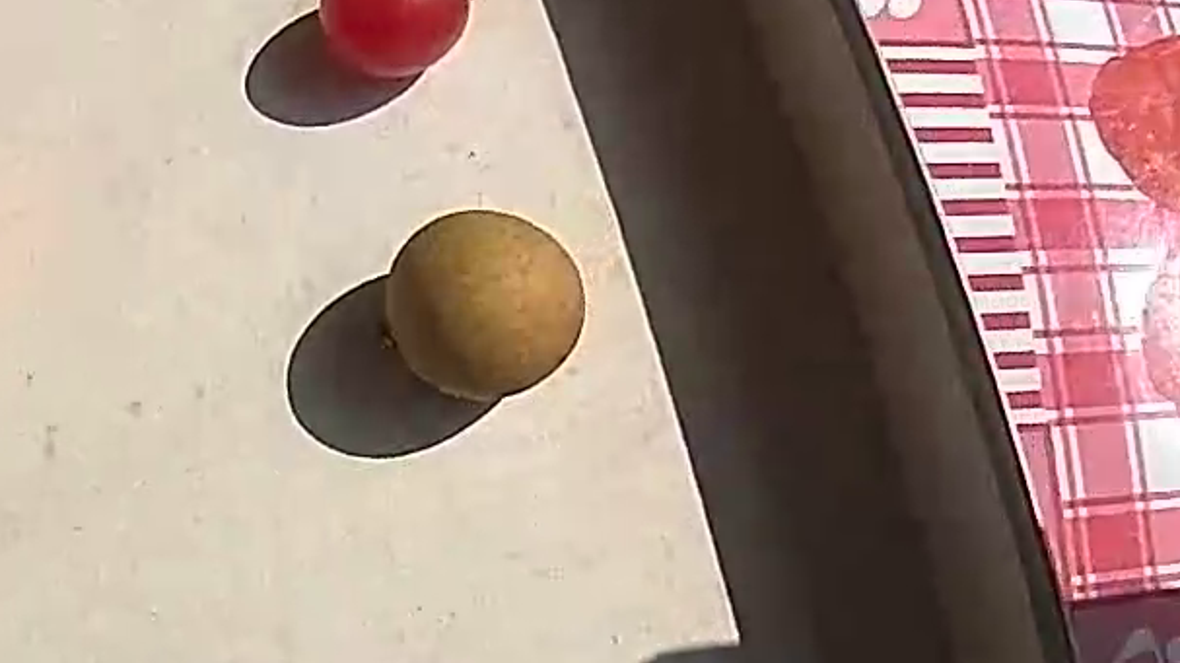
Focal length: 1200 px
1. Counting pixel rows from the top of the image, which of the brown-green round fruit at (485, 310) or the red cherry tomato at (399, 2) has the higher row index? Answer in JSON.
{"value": "the brown-green round fruit"}
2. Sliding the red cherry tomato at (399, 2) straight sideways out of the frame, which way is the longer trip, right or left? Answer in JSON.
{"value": "right"}
